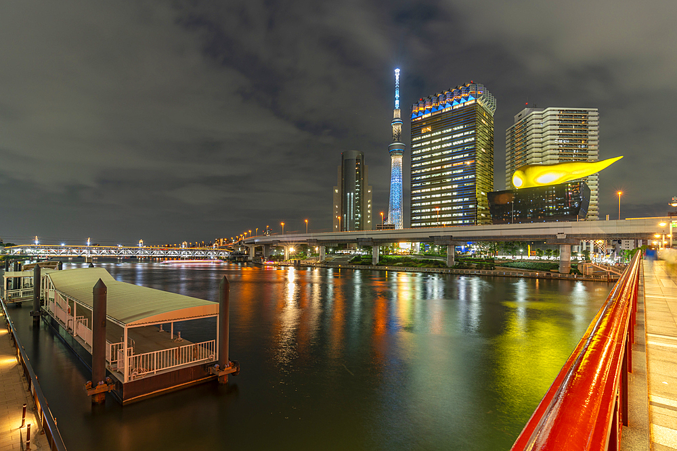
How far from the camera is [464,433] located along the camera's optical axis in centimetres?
1274

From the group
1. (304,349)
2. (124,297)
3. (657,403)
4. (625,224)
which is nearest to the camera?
(657,403)

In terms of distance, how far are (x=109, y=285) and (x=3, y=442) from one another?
1390 cm

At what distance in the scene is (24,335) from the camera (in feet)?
78.8

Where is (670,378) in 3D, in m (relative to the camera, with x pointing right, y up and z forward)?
(5.48, -2.54, 5.70)

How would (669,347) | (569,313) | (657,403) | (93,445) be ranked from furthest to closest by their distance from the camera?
(569,313)
(93,445)
(669,347)
(657,403)

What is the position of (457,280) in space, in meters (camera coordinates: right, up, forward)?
(22.34, -10.38, 64.56)

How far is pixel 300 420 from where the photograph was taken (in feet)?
44.6

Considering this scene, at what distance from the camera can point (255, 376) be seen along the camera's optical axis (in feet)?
58.2

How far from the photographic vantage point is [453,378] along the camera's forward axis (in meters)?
17.6

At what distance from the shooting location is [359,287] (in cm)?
5619

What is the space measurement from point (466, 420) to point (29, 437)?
1461 centimetres

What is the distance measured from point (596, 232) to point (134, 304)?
75651mm

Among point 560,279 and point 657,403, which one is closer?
point 657,403

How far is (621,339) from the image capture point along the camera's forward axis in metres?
3.24

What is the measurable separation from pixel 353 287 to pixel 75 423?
4484 centimetres

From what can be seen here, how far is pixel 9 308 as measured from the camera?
3297 cm

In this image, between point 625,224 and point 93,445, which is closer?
point 93,445

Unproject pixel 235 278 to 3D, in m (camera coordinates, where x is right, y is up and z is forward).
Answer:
(-21.34, -11.05, 71.38)

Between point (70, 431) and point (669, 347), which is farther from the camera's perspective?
point (70, 431)

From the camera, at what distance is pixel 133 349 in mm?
16156

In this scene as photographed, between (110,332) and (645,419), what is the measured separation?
23.2 metres

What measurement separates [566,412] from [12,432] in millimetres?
15705
